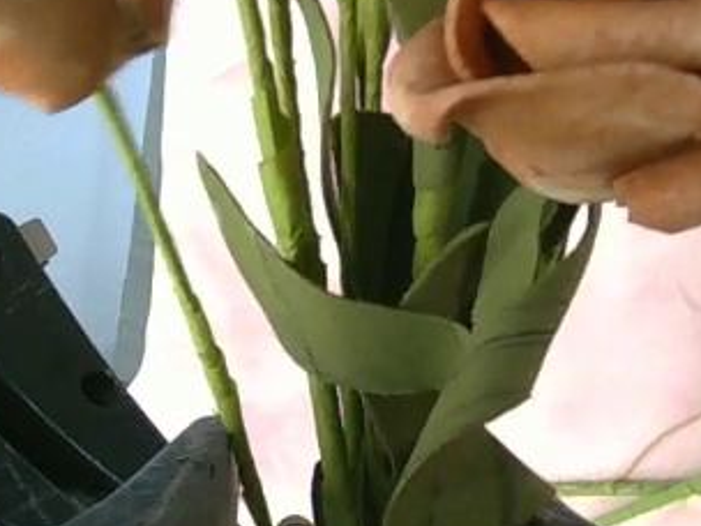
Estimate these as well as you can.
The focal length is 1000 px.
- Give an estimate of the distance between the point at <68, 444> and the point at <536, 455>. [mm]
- Looks like 265 mm.
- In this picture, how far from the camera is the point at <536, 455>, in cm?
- I'd say 40.3 cm.
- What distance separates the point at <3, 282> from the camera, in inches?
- The depth is 7.4 in.
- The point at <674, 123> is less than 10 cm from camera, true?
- yes
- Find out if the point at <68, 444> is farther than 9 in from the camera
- no
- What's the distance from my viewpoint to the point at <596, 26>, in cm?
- I'd say 7.8 cm.
